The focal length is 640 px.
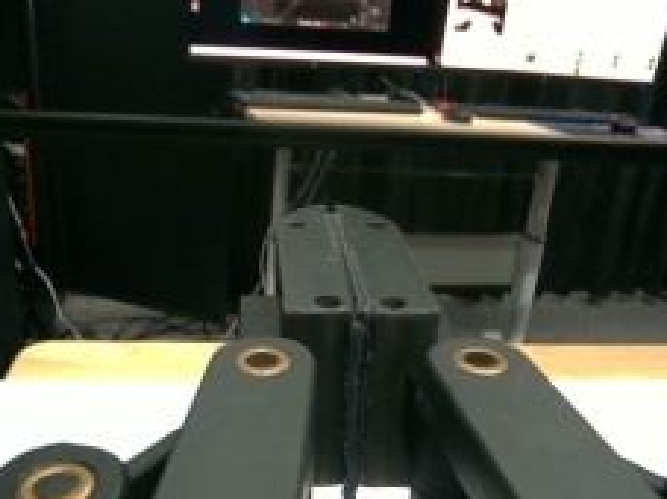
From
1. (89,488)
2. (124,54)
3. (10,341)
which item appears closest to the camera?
(89,488)

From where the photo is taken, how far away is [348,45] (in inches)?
64.60

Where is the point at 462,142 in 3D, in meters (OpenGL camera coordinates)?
(0.249, 0.207, -1.285)

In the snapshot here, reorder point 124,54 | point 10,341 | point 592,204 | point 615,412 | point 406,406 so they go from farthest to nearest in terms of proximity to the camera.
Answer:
point 592,204
point 124,54
point 10,341
point 615,412
point 406,406

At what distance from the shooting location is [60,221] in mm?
1769

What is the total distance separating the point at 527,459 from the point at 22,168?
1.827 meters

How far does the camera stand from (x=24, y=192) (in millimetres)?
1677

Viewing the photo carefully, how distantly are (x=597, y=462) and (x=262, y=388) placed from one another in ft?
0.114

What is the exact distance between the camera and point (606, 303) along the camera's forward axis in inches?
112.48

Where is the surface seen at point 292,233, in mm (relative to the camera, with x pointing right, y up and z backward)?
(-8, 3, -113)

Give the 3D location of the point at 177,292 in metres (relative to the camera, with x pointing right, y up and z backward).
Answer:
(-0.458, -0.126, -1.836)

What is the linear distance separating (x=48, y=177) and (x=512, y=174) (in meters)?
1.431

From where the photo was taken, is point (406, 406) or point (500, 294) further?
point (500, 294)

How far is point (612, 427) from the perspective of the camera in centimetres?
41.9

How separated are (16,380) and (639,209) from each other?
9.134 ft

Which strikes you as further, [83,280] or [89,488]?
[83,280]

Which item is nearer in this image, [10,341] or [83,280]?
[10,341]

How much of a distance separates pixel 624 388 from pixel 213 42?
54.39 inches

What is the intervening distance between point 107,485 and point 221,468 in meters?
0.011

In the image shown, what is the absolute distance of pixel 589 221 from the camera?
2.751m

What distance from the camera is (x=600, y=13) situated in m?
1.691

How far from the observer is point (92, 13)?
5.570 feet

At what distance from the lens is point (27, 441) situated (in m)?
0.332
